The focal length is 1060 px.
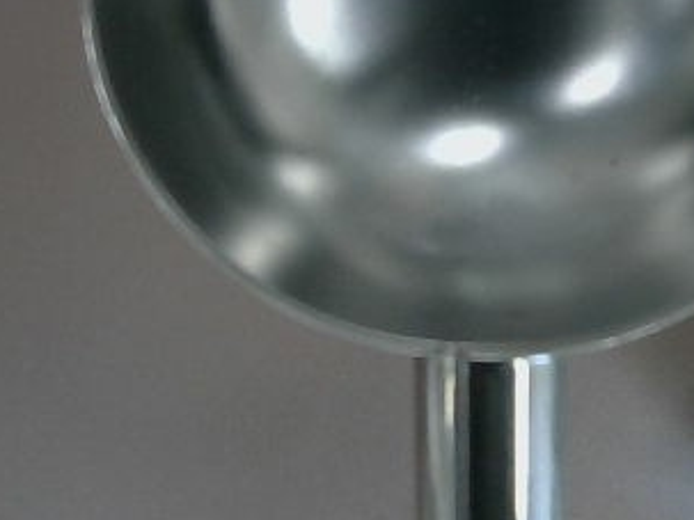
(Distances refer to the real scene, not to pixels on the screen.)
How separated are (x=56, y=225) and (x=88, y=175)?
0.021m

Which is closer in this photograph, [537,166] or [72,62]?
[537,166]

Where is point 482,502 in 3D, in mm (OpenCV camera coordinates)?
(14, 25, 113)

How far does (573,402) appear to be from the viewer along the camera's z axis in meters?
0.389

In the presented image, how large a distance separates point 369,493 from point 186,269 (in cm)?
11.8

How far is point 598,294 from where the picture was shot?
0.127 metres

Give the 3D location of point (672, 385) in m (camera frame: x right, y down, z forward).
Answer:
(0.119, 0.046, 0.389)

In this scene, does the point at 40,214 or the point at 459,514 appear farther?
the point at 40,214

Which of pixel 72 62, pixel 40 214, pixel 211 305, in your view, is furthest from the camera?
pixel 211 305

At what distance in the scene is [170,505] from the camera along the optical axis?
1.299 feet

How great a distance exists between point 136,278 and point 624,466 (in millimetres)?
198

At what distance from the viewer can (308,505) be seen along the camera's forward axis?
0.403m

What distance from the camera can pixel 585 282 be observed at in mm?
127

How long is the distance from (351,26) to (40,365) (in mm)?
261

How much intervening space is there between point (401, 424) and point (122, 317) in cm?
10.7

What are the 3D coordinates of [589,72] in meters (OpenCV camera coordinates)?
(0.030, -0.023, 0.129)

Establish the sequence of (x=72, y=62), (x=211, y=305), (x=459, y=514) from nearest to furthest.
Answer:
(x=459, y=514) → (x=72, y=62) → (x=211, y=305)

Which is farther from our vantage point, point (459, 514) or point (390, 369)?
point (390, 369)

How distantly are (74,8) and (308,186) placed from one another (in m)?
0.193

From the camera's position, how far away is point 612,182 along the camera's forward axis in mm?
128

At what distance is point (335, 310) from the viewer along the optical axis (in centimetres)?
12.7

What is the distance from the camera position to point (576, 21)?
0.128 meters

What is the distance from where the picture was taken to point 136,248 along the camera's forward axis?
339 mm
